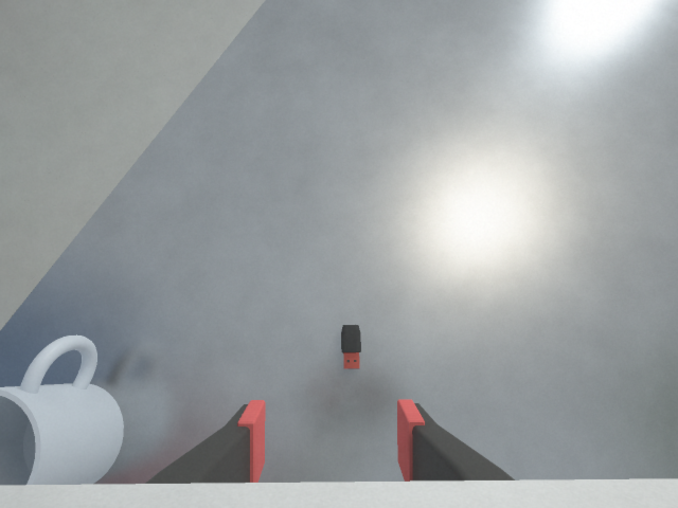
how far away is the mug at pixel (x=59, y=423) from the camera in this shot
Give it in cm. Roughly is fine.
That's 25 cm.
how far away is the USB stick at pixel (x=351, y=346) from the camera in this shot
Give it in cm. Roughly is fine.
That's 32 cm.
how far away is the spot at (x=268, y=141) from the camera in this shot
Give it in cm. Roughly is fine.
That's 38 cm.
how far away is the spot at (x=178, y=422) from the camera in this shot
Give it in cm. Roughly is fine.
That's 32 cm.
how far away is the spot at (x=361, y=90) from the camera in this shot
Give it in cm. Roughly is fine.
That's 39 cm.
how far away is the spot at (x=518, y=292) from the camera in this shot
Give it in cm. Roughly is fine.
That's 33 cm.
